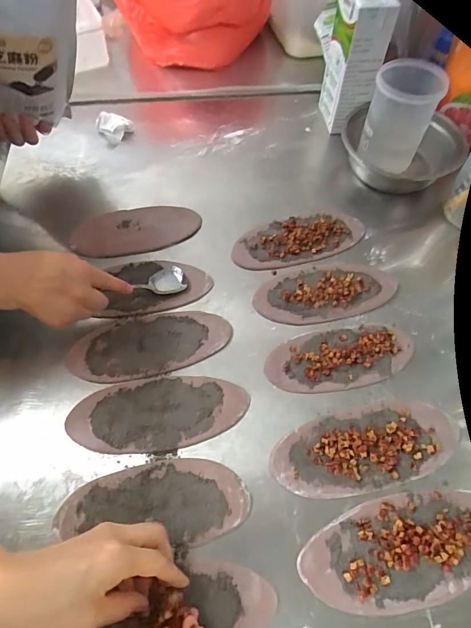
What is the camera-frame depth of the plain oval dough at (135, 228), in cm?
57.0
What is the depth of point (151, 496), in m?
0.396
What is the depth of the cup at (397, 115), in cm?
61.6
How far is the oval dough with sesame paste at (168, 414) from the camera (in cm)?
44.1
